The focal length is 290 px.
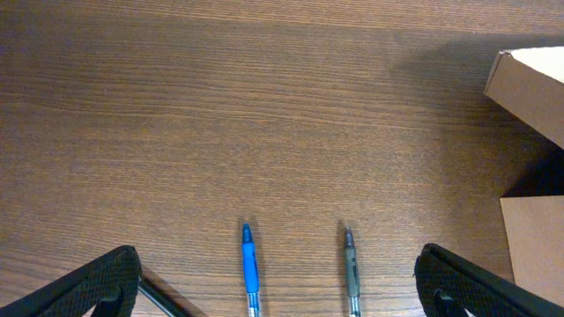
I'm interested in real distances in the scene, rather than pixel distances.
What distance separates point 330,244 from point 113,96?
0.253 metres

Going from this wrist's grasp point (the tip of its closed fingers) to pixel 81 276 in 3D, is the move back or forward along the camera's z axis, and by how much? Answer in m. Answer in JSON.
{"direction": "back", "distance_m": 0.025}

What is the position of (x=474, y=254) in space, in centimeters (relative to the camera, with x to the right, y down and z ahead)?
(17.1, 8.5, 25.3)

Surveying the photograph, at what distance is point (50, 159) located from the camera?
271mm

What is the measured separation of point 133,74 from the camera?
0.285m

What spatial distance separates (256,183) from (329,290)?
0.114m

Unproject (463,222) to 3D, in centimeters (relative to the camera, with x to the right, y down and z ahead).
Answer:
(16.3, 5.7, 25.8)

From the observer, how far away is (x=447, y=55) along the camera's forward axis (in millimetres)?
285

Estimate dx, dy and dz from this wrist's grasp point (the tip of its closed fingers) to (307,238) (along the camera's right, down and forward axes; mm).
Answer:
(23, 37, 161)

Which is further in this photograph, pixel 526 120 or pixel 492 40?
pixel 492 40

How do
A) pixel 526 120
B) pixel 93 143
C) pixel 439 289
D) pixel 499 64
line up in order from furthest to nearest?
pixel 93 143, pixel 499 64, pixel 526 120, pixel 439 289

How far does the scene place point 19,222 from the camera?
0.261m

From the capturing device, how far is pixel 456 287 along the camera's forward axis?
7.5cm

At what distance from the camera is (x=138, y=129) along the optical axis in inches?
10.84

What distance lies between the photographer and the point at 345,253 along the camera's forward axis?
25.0cm

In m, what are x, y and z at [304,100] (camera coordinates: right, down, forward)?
(0.020, -0.057, 0.279)

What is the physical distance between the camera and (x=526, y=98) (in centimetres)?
22.5

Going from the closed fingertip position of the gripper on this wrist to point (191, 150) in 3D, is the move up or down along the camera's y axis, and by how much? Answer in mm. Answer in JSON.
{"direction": "up", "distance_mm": 42}

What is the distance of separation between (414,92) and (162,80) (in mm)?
249

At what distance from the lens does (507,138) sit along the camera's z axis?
0.887ft

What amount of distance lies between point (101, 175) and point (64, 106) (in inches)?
3.26

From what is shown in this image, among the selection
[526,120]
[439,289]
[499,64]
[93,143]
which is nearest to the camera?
[439,289]

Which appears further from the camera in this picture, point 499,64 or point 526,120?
point 499,64

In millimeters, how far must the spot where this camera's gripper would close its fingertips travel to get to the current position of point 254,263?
162

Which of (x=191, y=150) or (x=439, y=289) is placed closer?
(x=439, y=289)

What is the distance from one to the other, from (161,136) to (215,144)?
53 mm

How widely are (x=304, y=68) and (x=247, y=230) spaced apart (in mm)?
165
